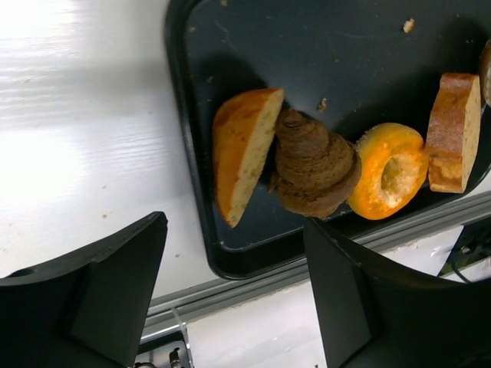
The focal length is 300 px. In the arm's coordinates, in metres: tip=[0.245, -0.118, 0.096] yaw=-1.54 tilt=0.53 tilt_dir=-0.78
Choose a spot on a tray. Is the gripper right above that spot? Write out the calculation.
Tray: pixel (345, 53)
Spot straight below the gripper: (198, 165)
Offset right in the picture ≈ 0.122 m
Offset up in the picture ≈ 0.064 m
Picture right, in the arm's axes = (cos(yaw), sin(yaw)) = (cos(-1.54), sin(-1.54)) = (0.031, -1.000)
Picture up, in the arm's axes = (-sin(yaw), cos(yaw)) = (1.000, 0.031)
Move = offset right * picture right + offset up * picture up = 0.122 * (0.031, -1.000) + 0.064 * (1.000, 0.031) = (0.068, -0.120) m
New position = tip + move = (0.245, -0.118) + (0.068, -0.120) = (0.313, -0.238) m
Distance to move = sqrt(0.068^2 + (-0.120)^2) = 0.138 m
Lined up (within 0.02 m)? 0.138 >= 0.02, so no
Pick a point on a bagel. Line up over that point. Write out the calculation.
Bagel: pixel (394, 160)
Spot straight below the gripper: (198, 165)
Offset right in the picture ≈ 0.177 m
Offset up in the picture ≈ -0.024 m
Picture right, in the arm's axes = (cos(yaw), sin(yaw)) = (cos(-1.54), sin(-1.54)) = (0.031, -1.000)
Picture up, in the arm's axes = (-sin(yaw), cos(yaw)) = (1.000, 0.031)
Move = offset right * picture right + offset up * picture up = 0.177 * (0.031, -1.000) + (-0.024) * (1.000, 0.031) = (-0.019, -0.178) m
New position = tip + move = (0.245, -0.118) + (-0.019, -0.178) = (0.226, -0.296) m
Distance to move = sqrt((-0.019)^2 + (-0.178)^2) = 0.179 m
Already lined up (within 0.02 m)? 0.179 >= 0.02, so no
